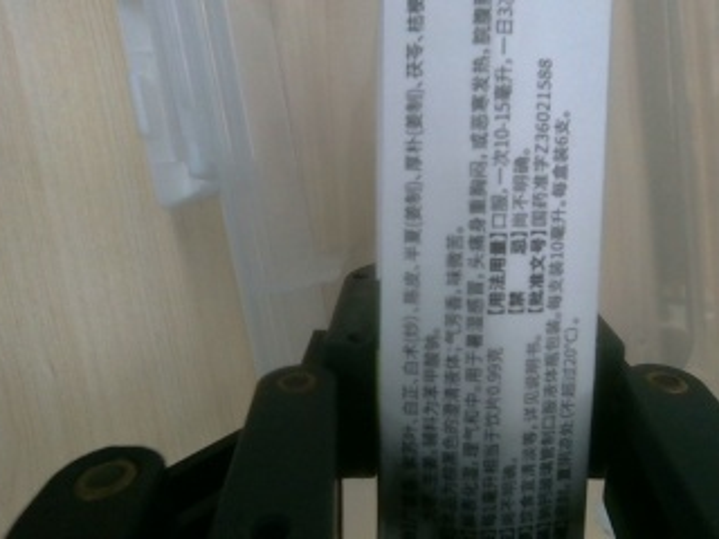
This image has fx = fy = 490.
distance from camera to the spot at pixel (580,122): 6.3 cm
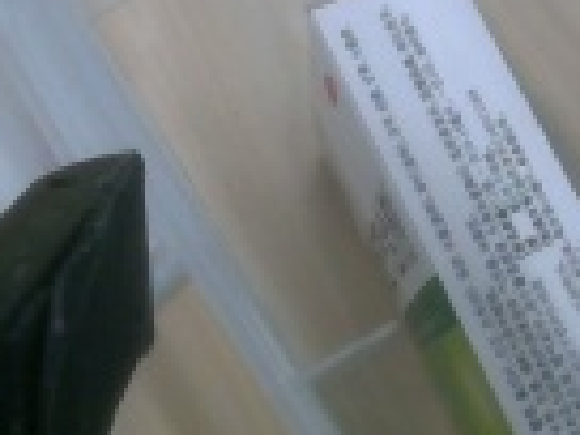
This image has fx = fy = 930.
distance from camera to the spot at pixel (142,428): 24.5 cm
